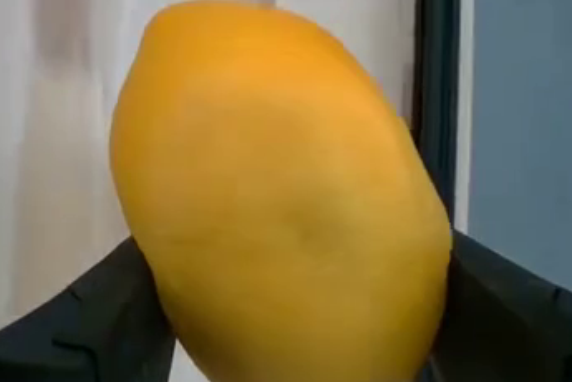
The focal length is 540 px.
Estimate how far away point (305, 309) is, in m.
0.077
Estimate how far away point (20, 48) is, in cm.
26.7
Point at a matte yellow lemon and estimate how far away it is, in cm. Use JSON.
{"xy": [287, 216], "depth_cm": 7.6}
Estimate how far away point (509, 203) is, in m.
1.442
